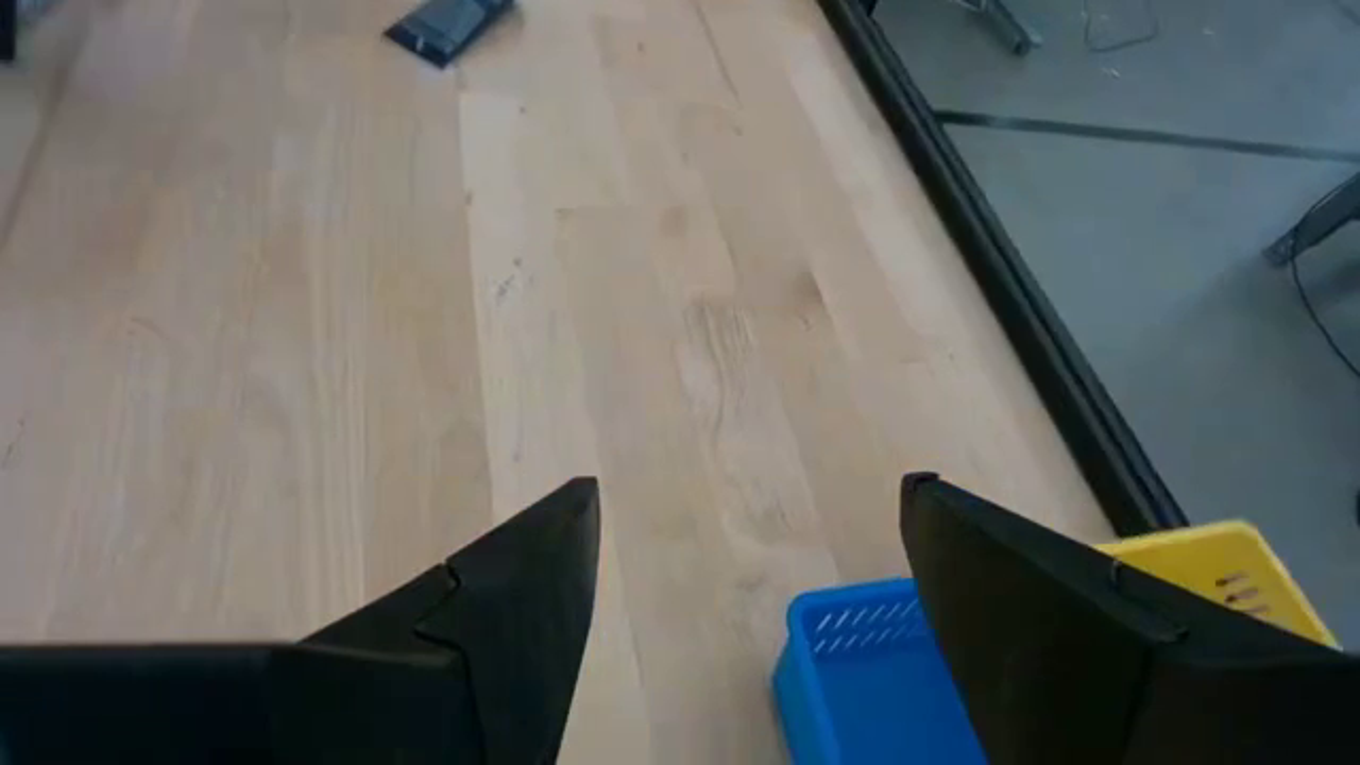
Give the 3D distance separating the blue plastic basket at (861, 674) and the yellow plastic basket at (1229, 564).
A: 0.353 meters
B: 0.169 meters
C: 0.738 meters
B
